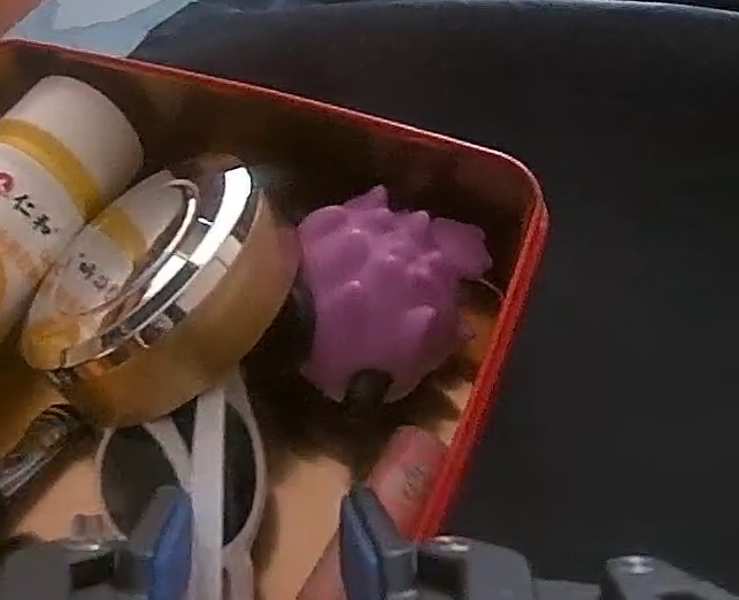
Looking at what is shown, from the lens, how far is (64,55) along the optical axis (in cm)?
24.3

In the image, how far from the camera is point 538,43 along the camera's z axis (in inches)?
11.17

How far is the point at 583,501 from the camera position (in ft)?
0.744

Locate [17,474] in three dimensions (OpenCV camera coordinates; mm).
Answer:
(-94, 47, 213)

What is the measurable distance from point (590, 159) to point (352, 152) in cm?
10.1

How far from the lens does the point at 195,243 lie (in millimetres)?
197

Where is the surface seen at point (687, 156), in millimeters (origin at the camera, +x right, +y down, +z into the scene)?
(113, -50, 285)

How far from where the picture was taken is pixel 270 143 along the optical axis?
0.238 metres

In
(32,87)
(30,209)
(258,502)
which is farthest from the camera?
(32,87)

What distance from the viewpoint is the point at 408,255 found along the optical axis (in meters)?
0.209

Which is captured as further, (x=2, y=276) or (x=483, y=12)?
(x=483, y=12)

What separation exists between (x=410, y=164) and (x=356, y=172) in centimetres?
1.7

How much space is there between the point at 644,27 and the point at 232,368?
187 mm

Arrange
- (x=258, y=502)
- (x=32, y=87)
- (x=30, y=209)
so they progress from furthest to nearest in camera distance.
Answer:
(x=32, y=87) → (x=30, y=209) → (x=258, y=502)

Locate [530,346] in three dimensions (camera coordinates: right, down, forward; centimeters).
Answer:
(4.8, 1.4, 25.5)

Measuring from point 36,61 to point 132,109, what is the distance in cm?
3.6

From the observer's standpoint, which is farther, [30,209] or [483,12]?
[483,12]

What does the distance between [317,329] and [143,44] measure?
0.179 m

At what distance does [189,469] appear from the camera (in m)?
0.187

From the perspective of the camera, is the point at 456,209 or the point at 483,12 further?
the point at 483,12

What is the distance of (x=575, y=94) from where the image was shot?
28.6 centimetres

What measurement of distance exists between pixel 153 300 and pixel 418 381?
69 millimetres

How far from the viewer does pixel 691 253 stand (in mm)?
271
